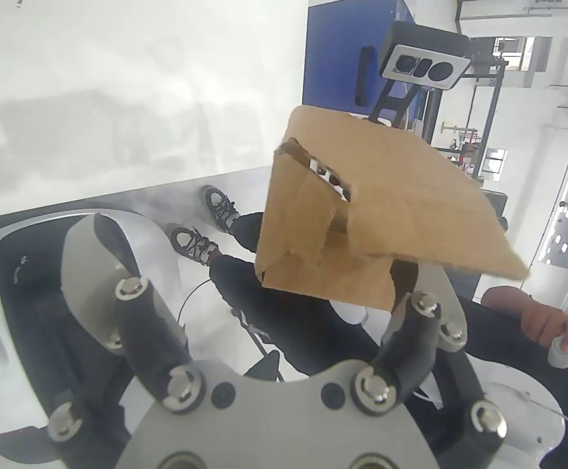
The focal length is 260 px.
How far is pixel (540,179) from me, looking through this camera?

As far as I can tell, pixel (540,179) is 516.3 cm from the camera.

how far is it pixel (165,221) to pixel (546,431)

The actual distance between pixel (165,221) and pixel (546,431) is close to 125.2 cm.

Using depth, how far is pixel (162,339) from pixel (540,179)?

The distance from pixel (162,339) to pixel (540,179) is 758.1 cm.

